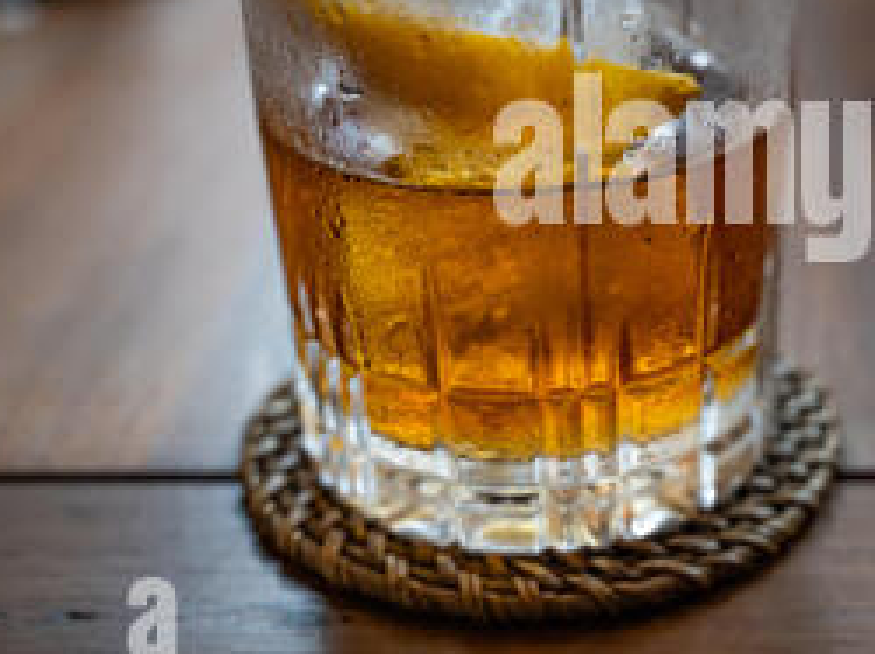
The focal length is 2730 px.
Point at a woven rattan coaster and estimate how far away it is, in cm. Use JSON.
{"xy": [540, 578], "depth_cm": 39.7}
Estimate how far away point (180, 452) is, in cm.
44.0
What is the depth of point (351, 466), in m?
0.42
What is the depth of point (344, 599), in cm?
40.1
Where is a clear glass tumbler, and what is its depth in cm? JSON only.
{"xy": [414, 155], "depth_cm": 39.0}
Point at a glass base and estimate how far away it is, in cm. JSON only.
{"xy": [537, 480], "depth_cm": 40.2}
